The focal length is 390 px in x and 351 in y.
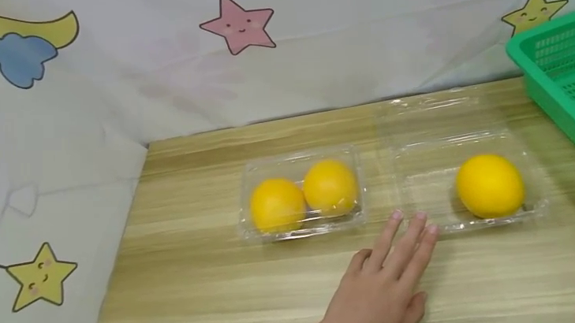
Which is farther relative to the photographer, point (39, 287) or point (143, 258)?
point (143, 258)

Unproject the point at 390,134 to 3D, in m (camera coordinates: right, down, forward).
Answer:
(0.160, -0.047, 0.582)

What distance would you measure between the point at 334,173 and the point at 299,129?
0.165 m

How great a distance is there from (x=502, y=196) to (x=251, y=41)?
398mm

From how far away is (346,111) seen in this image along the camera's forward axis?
2.070ft

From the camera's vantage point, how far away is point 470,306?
42.5 cm

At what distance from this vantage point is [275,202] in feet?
1.696

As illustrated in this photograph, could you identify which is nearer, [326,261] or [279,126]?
[326,261]

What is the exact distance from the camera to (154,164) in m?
0.708

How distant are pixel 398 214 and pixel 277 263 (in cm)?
18.5

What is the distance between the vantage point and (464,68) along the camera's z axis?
59.0cm

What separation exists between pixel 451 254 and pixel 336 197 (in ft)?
0.528

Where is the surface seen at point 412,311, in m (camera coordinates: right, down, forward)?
(0.136, 0.182, 0.419)

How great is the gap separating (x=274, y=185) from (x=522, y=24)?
436 mm

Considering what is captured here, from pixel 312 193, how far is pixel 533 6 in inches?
16.45

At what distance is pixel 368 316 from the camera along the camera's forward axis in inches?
14.95

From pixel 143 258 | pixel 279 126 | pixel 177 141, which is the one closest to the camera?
pixel 143 258

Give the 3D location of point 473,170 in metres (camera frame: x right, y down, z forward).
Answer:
(0.228, 0.012, 0.453)

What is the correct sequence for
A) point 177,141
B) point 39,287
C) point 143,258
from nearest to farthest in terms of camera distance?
1. point 39,287
2. point 143,258
3. point 177,141

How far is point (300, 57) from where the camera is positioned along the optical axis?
0.568 meters

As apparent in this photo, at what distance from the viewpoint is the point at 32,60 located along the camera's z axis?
0.551 metres

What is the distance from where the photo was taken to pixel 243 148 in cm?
67.1
